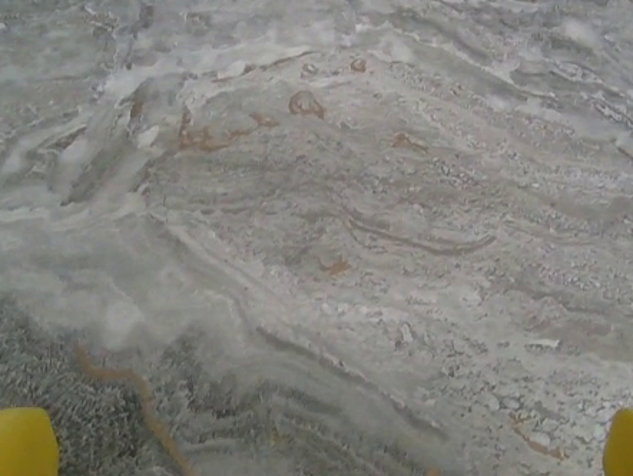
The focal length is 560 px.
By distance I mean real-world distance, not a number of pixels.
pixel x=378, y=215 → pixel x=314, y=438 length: 7.7cm.
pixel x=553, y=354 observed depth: 16.4cm.
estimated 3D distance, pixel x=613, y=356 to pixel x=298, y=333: 9.3cm.
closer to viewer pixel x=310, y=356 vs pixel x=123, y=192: Pixel x=310, y=356.
